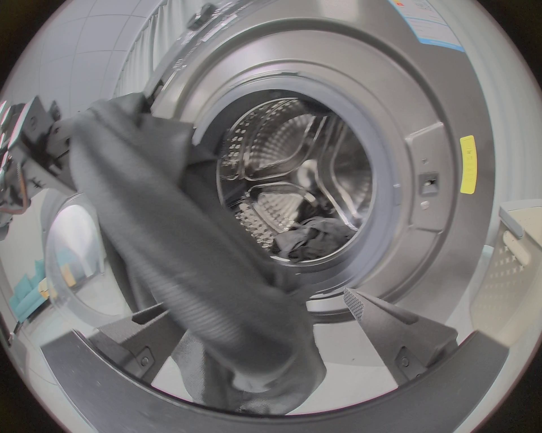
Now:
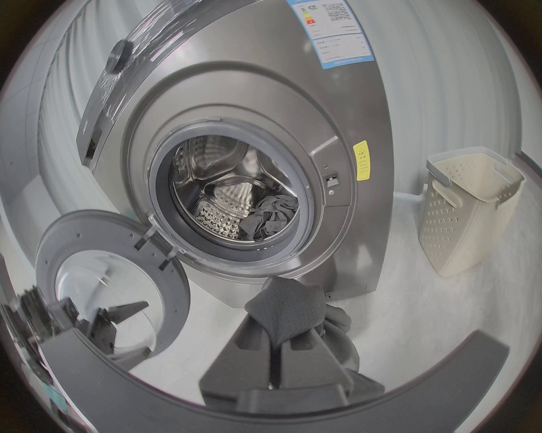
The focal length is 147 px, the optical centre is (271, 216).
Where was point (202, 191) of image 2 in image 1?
[247, 193]
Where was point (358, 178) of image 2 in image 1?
[462, 190]
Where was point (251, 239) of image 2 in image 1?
[285, 257]
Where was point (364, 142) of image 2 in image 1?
[471, 137]
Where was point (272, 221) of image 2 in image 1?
[317, 241]
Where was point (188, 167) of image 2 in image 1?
[240, 164]
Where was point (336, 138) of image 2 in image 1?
[440, 124]
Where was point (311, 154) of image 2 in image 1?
[408, 139]
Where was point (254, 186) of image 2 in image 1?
[304, 201]
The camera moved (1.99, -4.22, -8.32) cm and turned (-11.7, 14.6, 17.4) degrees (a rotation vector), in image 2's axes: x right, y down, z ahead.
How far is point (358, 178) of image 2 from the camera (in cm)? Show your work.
Match in image 1: (462, 190)
Lens distortion: too large to triangulate
Depth by eye ≈ 19.0 cm
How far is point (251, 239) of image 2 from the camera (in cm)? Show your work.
Match in image 1: (285, 257)
Lens distortion: small
Without the rotation = (285, 257) rotated by (11.7, -14.6, -17.4) degrees = (255, 226)
Disparity in y = 226 − 239 = -13 px
Pixels from centre = 226 − 216 = 10 px
Depth = (focal length × move down − pixels from centre × move ahead) ÷ disparity = (147 × (-4.22) − 10 × (-8.32)) ÷ (-13) = (-620.34 − (-83.2)) ÷ (-13) = -537.14 ÷ (-13) = 41.3 cm
